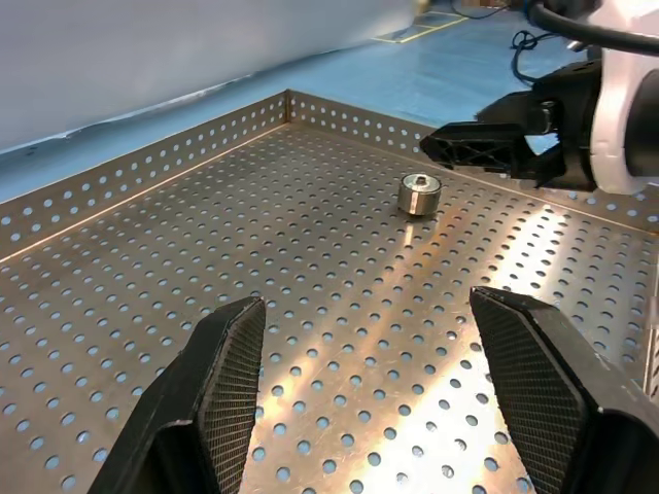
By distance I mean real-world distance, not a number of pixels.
The Euclidean distance from pixel <136, 159> to pixel <339, 425> measures 29.9cm.
From the lens, pixel <448, 409> is about 21.7cm away.
Of pixel <180, 321> and pixel <339, 425>, the one nearer the lens is pixel <339, 425>.
Comparing pixel <136, 159> with pixel <380, 348>, the object at greater depth is pixel <136, 159>.
The depth of pixel <150, 391> is 6.9cm.
Looking through the camera, pixel <383, 188> is about 39.4cm away.
The 3D distance between pixel <150, 391> and pixel <448, 409> comes to 18.6cm.
